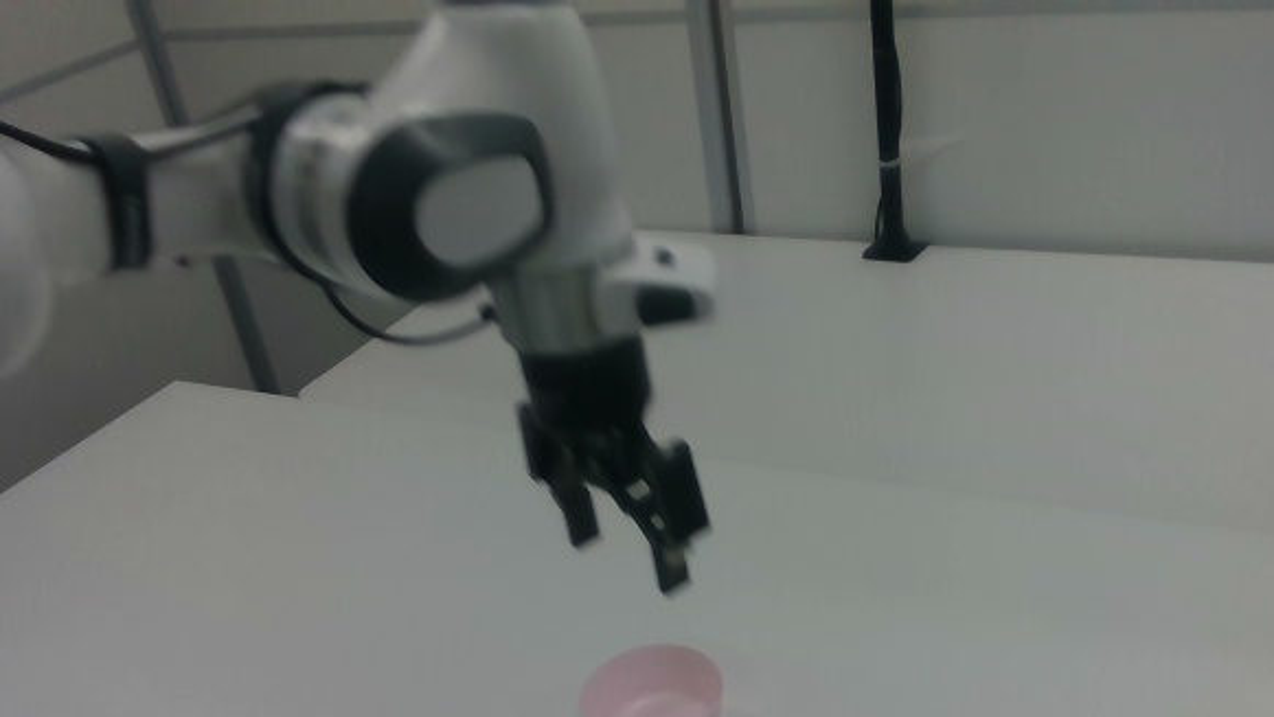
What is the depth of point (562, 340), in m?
0.734
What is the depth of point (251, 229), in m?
0.698
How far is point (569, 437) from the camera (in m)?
0.820
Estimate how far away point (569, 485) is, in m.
0.868
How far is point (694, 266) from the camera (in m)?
0.741
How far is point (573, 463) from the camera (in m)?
0.827
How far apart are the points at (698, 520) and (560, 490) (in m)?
0.116
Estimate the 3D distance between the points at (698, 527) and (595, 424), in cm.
8.7
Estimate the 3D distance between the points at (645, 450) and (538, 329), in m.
0.095
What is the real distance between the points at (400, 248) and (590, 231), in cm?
11.9
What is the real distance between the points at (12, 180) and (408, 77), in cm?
19.9
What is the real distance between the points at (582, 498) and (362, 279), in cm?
26.4
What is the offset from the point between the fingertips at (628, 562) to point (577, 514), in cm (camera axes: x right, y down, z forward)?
-3.4, -3.1, 1.7
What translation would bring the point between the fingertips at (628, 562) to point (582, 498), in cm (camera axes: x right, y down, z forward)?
-3.1, -4.2, 1.6
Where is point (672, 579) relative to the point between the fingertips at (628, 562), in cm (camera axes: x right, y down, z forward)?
2.9, 0.9, -4.7
